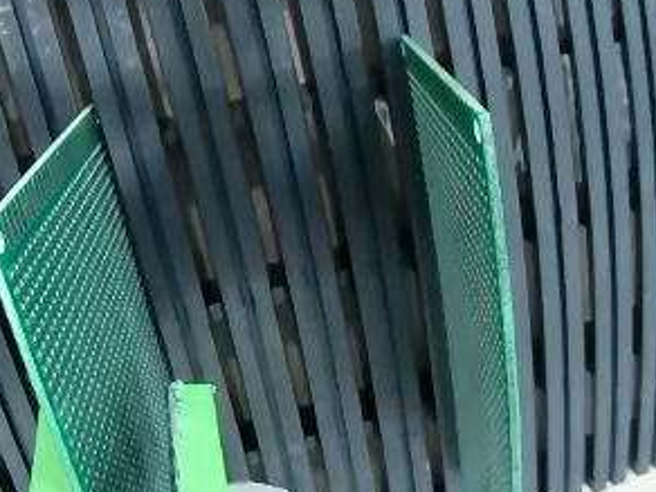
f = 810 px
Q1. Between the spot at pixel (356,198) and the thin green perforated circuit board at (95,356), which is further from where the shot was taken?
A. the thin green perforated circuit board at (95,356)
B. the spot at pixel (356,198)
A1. B.

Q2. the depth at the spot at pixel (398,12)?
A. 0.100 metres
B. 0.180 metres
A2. B.

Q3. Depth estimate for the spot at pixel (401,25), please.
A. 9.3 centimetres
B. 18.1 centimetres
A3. B.

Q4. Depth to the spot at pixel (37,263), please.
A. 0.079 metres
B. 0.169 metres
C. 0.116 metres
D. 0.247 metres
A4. C.

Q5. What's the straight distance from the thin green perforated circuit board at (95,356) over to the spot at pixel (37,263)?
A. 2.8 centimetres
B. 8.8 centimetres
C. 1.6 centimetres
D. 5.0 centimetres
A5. A.

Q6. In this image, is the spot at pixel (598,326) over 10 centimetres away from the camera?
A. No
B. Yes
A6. B.

